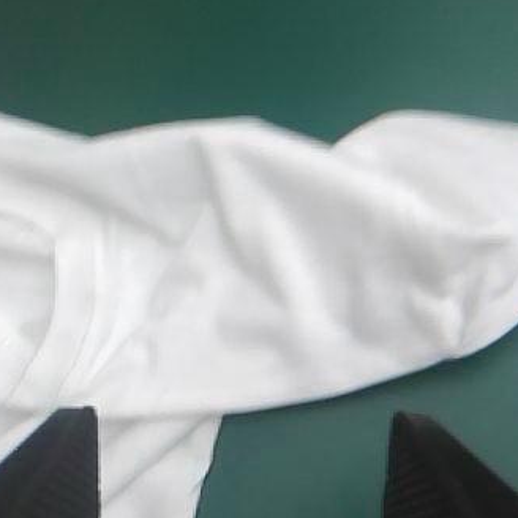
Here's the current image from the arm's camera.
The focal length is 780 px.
> In which lateral direction, left or right, does the white T-shirt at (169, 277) sit relative to the gripper? Tell me briefly.
Looks like left.
> What is the projected distance from the fingertips to the white T-shirt along the approach direction? Measure in mm. Answer in a sentence.
I'd say 228 mm.
